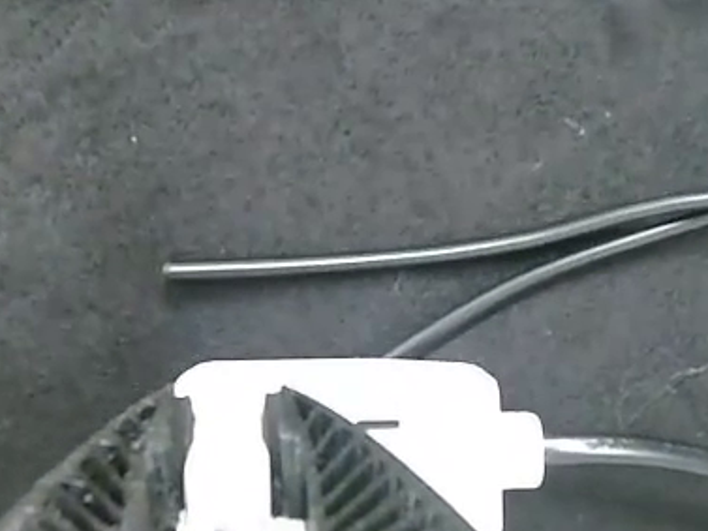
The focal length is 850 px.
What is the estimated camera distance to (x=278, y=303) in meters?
0.132

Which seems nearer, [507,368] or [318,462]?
[318,462]

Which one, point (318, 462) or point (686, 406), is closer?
point (318, 462)

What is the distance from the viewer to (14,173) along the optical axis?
12.7 cm

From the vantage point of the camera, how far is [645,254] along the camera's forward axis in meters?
0.140

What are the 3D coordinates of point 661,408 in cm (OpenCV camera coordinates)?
(5.0, 2.3, 14.1)

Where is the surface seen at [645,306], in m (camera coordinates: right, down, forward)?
(0.046, 0.007, 0.140)

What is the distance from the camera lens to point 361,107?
13.3 cm

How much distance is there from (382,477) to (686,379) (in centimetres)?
6.1

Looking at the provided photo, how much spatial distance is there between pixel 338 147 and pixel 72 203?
42 mm

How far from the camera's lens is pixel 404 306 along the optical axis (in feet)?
0.443

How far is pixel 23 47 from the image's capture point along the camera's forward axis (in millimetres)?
127

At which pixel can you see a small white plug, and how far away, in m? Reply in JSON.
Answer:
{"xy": [226, 483], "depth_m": 0.121}

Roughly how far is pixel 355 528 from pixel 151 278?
0.053 m

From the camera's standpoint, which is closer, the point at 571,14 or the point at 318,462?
the point at 318,462

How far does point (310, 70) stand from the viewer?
0.434ft

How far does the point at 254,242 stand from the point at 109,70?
0.111 feet

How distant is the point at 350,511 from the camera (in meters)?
0.102
